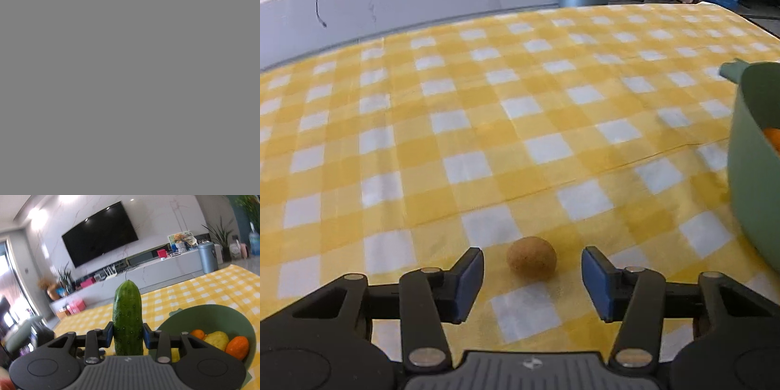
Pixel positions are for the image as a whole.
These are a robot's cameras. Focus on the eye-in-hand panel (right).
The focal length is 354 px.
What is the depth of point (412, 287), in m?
0.09
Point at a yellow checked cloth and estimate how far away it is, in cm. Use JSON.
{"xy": [436, 139], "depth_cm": 26.7}
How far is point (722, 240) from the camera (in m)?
0.20
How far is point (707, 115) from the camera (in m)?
0.31
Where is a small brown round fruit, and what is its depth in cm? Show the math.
Location: (531, 257)
Edge pixels: (507, 262), (557, 256)
Size in the image = sqrt((557 - 507)^2 + (262 - 256)^2) = 50 px
True size ≈ 2.6 cm
Distance from the camera = focal length * true size / size in the image = 354 * 2.6 / 50 = 18.4 cm
